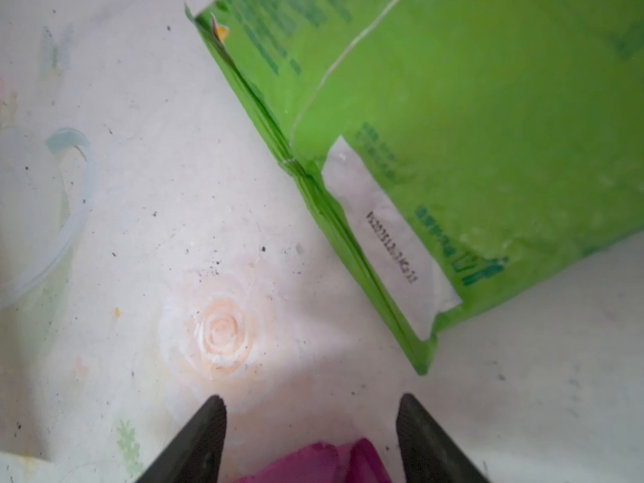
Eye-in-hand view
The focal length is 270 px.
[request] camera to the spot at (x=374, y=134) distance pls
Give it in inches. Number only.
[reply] 3.2
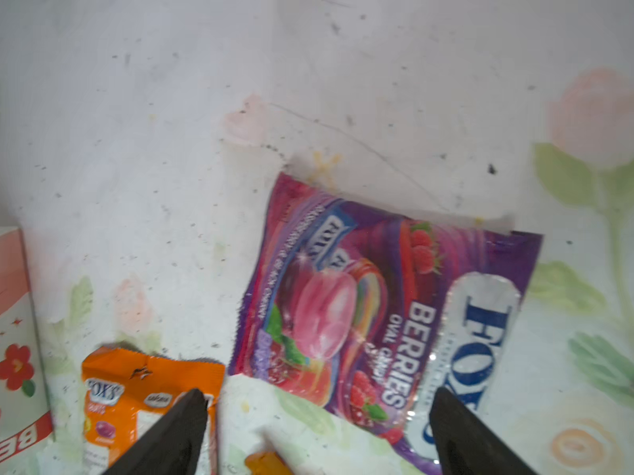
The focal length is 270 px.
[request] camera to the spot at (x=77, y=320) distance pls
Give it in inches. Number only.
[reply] 9.8
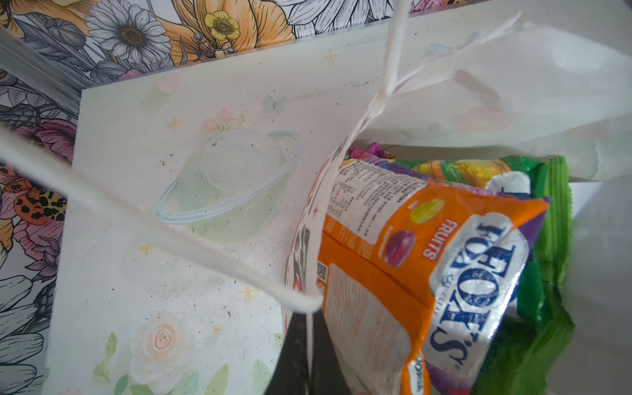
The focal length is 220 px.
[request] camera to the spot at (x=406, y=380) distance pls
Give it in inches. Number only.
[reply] 3.7
